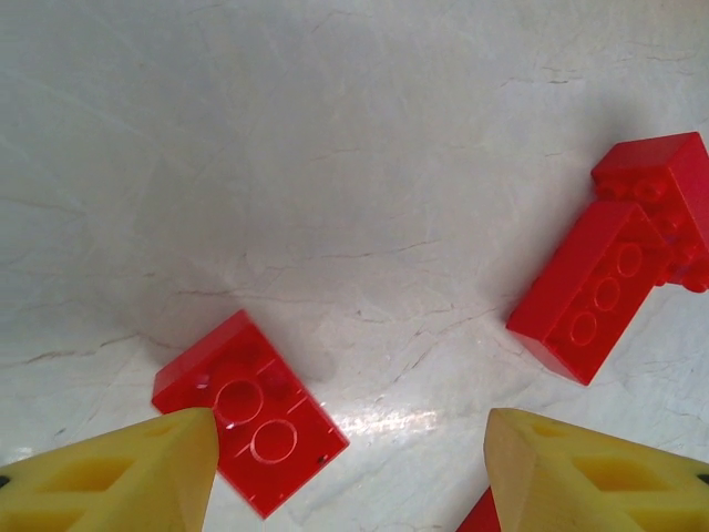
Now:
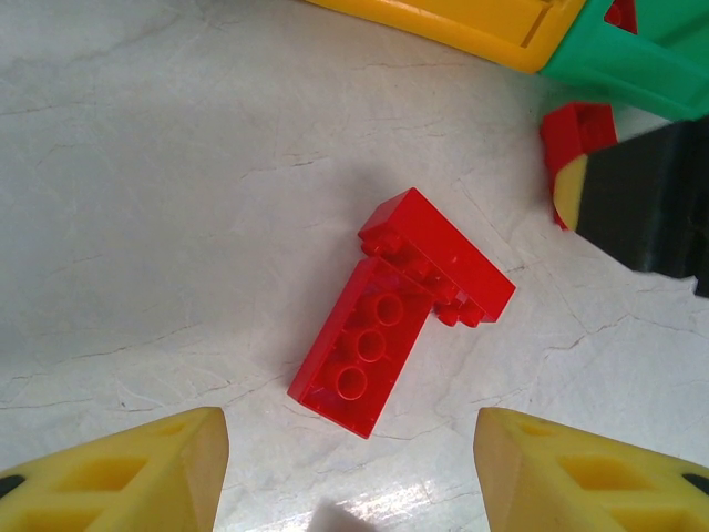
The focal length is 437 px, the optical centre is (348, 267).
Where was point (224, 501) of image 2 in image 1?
[428, 420]
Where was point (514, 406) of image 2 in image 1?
[678, 373]
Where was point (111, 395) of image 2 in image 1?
[350, 301]
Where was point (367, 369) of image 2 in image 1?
[598, 317]
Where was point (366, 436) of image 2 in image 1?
[586, 383]
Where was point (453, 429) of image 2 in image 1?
[624, 386]
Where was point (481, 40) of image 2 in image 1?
out of view
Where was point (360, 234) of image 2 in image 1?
[595, 173]
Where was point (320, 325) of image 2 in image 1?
[539, 262]
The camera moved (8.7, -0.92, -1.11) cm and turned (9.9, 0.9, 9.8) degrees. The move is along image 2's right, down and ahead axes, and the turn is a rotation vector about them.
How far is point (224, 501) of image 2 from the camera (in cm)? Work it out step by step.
Same point in image 1: (428, 420)
Lens distortion: small
Without the rotation = (428, 420) rotated by (-9.9, -0.9, -9.8) degrees = (460, 493)
Disparity in x = 460 - 224 = 236 px
Pixels from centre = 460 - 348 = 112 px
Depth = (focal length * move right - pixels from centre * move ahead) / disparity = (437 * 8.7 - 112 * (-1.11)) / 236 = (3801.9 - (-124.32)) / 236 = 3926.22 / 236 = 16.6 cm
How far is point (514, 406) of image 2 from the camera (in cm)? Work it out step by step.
Same point in image 1: (678, 373)
Lens distortion: small
Without the rotation = (678, 373) rotated by (-9.9, -0.9, -9.8) degrees = (703, 394)
Disparity in x = 703 - 514 = 189 px
Pixels from centre = 703 - 348 = 355 px
Depth = (focal length * move right - pixels from centre * move ahead) / disparity = (437 * 8.7 - 355 * (-1.11)) / 189 = (3801.9 - (-394.05)) / 189 = 4195.95 / 189 = 22.2 cm
